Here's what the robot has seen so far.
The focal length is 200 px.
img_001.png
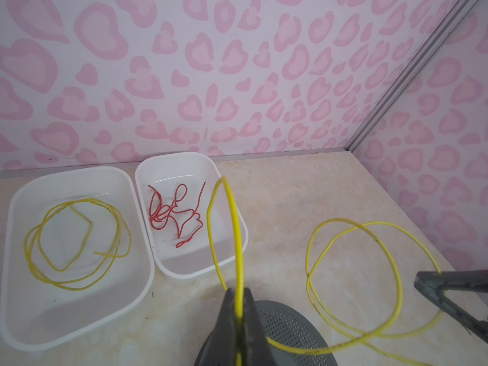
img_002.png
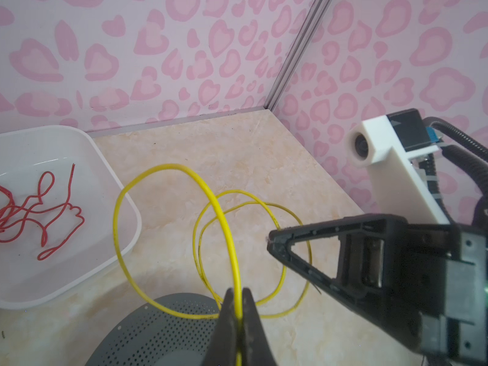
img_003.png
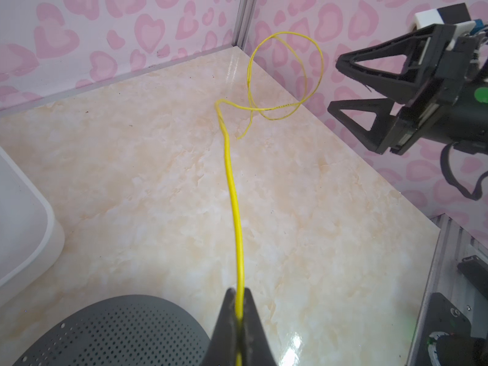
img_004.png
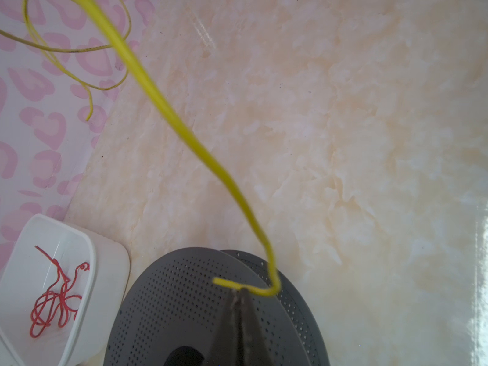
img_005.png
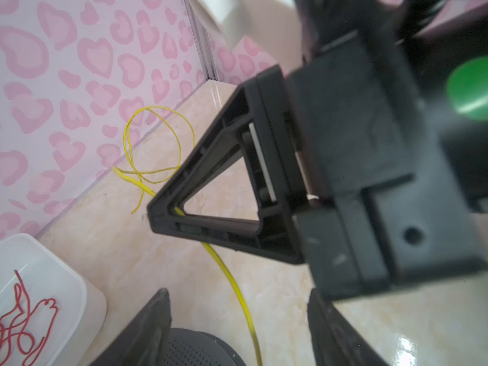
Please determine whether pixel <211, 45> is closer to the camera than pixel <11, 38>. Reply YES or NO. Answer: NO
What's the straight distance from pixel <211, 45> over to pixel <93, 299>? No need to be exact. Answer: 68 cm
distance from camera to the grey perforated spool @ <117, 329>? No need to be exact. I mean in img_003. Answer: 19 cm
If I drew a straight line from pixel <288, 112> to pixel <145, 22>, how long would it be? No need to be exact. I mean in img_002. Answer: 54 cm
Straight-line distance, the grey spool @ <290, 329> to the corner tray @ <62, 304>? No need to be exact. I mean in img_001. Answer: 33 cm
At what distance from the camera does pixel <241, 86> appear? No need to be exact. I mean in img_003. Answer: 54 cm
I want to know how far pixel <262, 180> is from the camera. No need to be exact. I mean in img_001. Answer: 57 cm
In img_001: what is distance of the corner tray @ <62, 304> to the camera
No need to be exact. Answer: 29 cm
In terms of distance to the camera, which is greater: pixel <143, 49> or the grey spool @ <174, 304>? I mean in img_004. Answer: Pixel <143, 49>
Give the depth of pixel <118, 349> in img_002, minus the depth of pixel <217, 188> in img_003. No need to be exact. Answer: -16 cm
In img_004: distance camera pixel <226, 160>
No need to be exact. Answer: 28 cm
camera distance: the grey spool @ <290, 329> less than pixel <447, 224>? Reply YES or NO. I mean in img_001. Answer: YES
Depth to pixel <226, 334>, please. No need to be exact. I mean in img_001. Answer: 7 cm
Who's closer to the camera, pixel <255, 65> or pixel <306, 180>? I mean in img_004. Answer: Pixel <306, 180>
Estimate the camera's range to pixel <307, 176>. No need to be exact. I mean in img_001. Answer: 63 cm
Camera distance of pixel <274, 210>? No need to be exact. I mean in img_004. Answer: 23 cm
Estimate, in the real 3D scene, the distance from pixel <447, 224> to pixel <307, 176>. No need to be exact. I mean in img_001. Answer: 43 cm
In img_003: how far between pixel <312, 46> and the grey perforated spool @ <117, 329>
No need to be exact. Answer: 66 cm
